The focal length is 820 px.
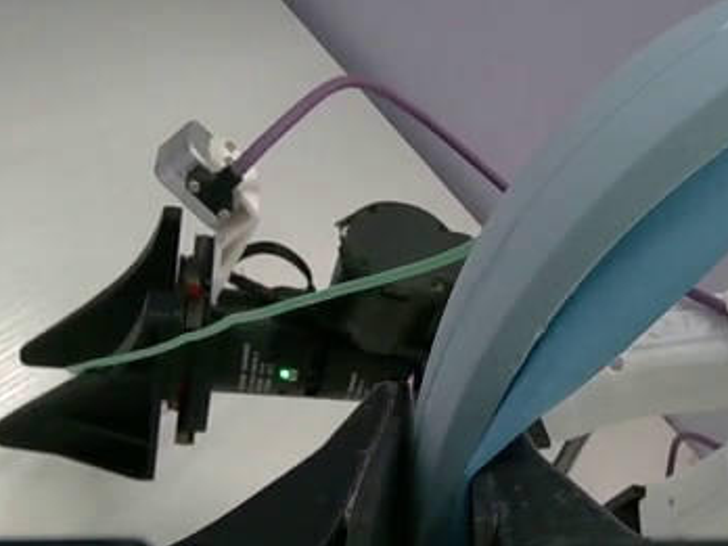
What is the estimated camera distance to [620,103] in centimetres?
10.0

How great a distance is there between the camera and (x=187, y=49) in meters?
0.802

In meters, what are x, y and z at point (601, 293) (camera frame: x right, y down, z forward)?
(0.031, 0.003, 0.104)

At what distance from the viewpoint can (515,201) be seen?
10.9 centimetres

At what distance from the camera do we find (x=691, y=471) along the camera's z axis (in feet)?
1.783

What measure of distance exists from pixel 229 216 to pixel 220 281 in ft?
0.133

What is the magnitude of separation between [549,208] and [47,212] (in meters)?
0.583

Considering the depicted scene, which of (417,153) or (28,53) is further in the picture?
(417,153)

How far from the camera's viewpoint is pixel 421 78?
885 millimetres

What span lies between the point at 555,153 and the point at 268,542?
60mm

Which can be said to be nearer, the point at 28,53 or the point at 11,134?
the point at 11,134

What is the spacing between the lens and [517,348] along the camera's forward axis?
100 mm

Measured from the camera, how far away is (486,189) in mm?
889

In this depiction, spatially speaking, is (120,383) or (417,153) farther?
(417,153)

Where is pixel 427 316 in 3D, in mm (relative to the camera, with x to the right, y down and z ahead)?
(33, 22, 409)

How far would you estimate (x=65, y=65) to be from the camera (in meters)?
0.708

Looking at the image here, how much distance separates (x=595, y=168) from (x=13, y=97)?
0.648 m
